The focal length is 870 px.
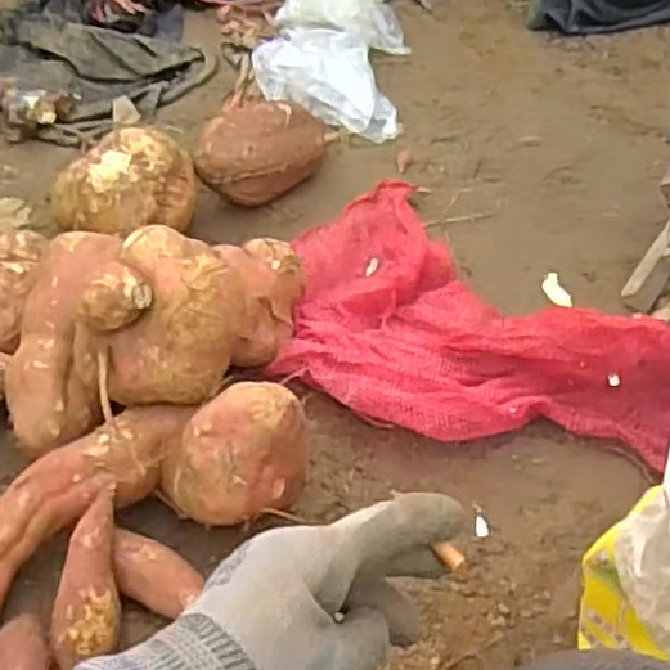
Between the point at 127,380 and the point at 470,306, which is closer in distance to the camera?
the point at 127,380

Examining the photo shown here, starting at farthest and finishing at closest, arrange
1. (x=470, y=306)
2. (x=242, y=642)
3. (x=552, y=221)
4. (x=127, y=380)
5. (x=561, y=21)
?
(x=561, y=21), (x=552, y=221), (x=470, y=306), (x=127, y=380), (x=242, y=642)

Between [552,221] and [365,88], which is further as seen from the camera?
[365,88]

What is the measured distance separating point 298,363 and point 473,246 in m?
0.32

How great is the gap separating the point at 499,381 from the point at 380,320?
16.5 cm

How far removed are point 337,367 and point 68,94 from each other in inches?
29.65

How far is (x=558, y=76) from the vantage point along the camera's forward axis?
1443 mm

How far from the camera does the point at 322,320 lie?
97.7cm

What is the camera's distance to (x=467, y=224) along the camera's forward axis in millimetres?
1160

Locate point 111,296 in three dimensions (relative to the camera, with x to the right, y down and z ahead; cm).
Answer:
(-19.2, -3.3, 75.6)

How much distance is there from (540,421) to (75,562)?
0.47m

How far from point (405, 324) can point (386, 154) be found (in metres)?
0.38

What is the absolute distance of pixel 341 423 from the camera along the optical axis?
0.92m

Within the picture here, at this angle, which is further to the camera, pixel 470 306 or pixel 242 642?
pixel 470 306

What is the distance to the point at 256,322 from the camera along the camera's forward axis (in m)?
0.94

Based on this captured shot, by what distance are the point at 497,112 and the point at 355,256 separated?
42.2 centimetres

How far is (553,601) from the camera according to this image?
77.9 cm

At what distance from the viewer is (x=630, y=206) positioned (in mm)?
1173

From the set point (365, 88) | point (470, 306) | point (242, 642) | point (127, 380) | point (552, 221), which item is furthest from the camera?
point (365, 88)

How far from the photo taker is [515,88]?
141.2 cm

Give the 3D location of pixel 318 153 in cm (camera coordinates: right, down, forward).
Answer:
(-2.2, -24.9, 119.5)

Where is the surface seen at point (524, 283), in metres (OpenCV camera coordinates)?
(0.232, -0.063, 1.061)

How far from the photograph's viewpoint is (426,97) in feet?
4.61
